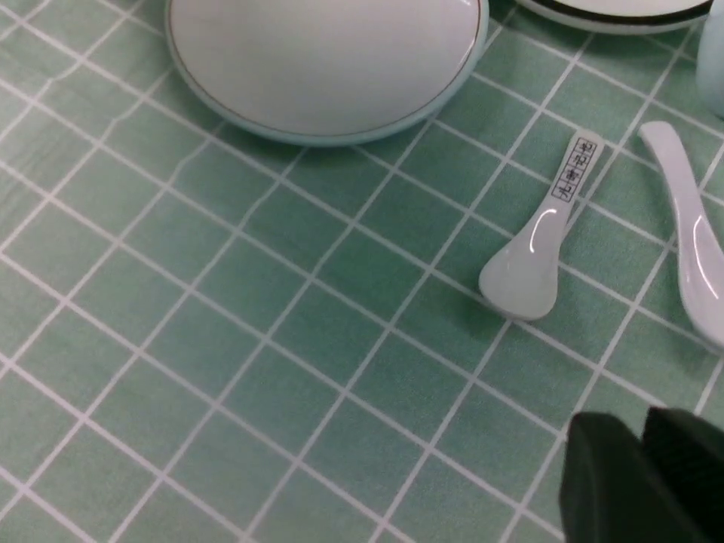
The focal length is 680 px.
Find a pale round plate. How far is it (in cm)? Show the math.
Pixel: (323, 72)
Edge pixels: (180, 73), (470, 73)
Apparent size = 470 − 180 = 290 px
True size ≈ 16.0 cm
Depth = focal length × true size / apparent size = 680 × 16.0 / 290 = 37.5 cm
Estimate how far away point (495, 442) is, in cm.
32.4
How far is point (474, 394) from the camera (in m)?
0.332
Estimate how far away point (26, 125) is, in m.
0.387
